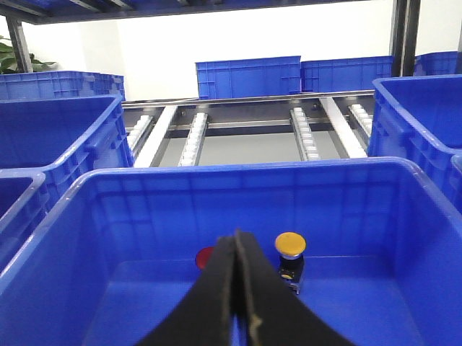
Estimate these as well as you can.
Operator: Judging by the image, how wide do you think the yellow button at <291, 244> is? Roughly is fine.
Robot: Just about 4 cm.
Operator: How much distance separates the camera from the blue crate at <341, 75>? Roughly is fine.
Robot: I'd estimate 163 cm.
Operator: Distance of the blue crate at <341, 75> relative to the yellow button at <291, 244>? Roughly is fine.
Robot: roughly 137 cm
